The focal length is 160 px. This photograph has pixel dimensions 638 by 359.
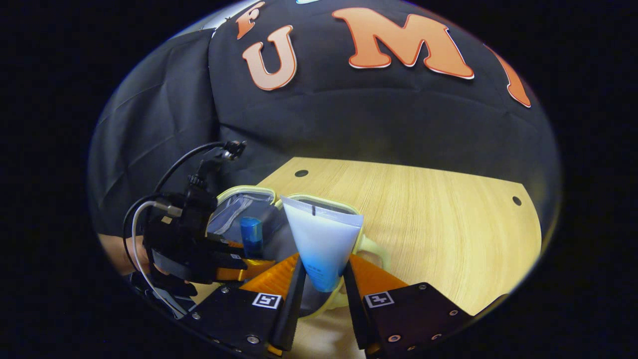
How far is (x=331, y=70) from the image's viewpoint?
0.35m

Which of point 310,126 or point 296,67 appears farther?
point 310,126

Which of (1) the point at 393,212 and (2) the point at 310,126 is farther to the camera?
(2) the point at 310,126

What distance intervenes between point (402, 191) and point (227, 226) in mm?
469

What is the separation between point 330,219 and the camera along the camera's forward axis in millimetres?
81

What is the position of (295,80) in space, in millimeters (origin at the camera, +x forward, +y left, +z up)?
(415, 83, 385)

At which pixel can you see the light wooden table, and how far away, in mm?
(438, 224), 283 mm

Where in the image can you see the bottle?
[251,237]

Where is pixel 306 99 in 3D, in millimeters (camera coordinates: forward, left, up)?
(457, 47, 317)

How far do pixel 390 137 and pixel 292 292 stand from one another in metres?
0.49

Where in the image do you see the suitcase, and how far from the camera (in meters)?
(371, 244), 0.256 meters

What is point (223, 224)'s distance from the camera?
0.33 meters

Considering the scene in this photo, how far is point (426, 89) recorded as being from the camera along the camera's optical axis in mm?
271

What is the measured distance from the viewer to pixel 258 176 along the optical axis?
2.393 feet

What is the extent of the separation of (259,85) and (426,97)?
0.57 m

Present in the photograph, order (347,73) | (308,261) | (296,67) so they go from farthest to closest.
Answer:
(296,67), (347,73), (308,261)

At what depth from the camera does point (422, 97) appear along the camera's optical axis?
0.30 meters

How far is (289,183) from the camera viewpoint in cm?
54.1

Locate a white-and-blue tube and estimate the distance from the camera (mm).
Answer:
(323,244), 90 mm

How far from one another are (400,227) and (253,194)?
38.0 cm

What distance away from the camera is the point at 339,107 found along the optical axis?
0.44m
